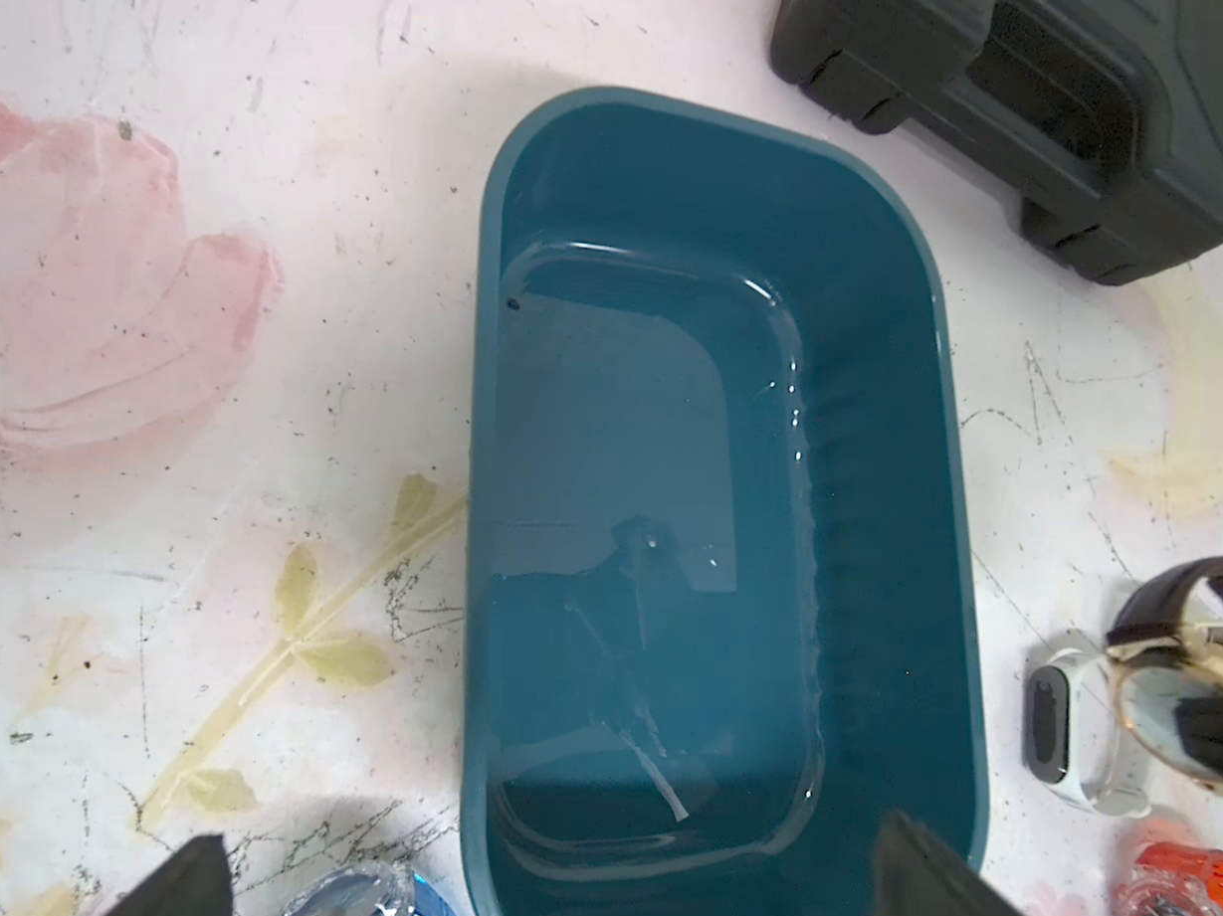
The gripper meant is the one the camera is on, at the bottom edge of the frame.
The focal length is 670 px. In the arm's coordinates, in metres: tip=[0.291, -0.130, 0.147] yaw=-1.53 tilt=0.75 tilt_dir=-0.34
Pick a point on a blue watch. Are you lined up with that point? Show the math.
Blue watch: pixel (368, 900)
Spot straight below the gripper: (463, 784)
Gap right in the image ≈ -0.018 m
Gap up in the image ≈ -0.033 m
Image right, in the arm's axes = (cos(yaw), sin(yaw)) = (cos(-1.53), sin(-1.53)) = (0.041, -0.999)
Image up, in the arm's axes = (-sin(yaw), cos(yaw)) = (0.999, 0.041)
Move = gap right · image right + gap up · image up = -0.018 · (0.041, -0.999) + (-0.033) · (0.999, 0.041) = (-0.034, 0.017) m
New position = tip + move = (0.291, -0.130) + (-0.034, 0.017) = (0.257, -0.113) m
Distance to move = √((-0.034)² + 0.017²) = 0.038 m
Lined up (within 0.02 m)? 0.038 ≥ 0.02, so no
